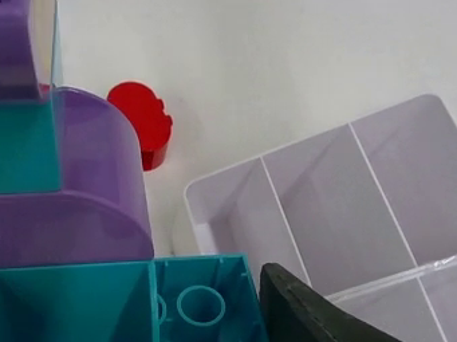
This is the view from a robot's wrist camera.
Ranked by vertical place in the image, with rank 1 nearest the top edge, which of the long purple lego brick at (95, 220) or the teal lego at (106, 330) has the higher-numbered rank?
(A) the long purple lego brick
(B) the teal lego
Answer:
B
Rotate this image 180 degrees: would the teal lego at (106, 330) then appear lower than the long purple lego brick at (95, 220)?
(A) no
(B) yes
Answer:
A
